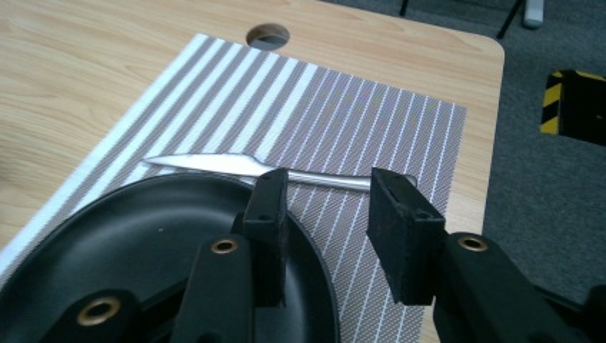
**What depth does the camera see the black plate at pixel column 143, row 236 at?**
Maybe 0.229 m.

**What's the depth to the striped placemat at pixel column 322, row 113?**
0.294 m or so.

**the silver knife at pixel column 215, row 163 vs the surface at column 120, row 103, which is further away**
The surface at column 120, row 103.

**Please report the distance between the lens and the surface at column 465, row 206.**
Somewhere near 0.244 m.

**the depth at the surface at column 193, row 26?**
Around 0.366 m.

